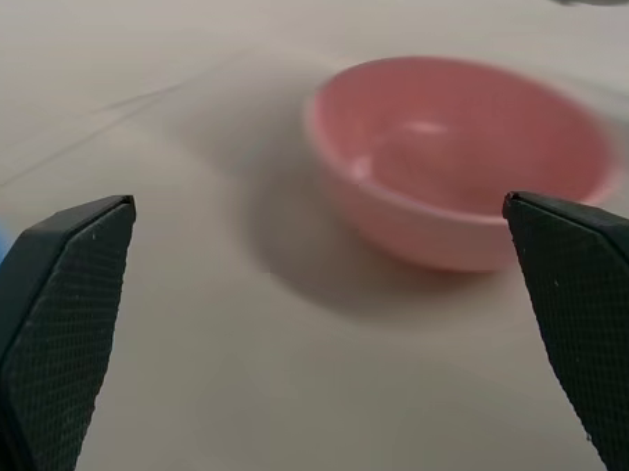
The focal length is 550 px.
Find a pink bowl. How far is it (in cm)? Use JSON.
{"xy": [423, 141], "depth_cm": 30.0}
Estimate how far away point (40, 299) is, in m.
0.06
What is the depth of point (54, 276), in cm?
6.8
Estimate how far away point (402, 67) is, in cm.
29.9
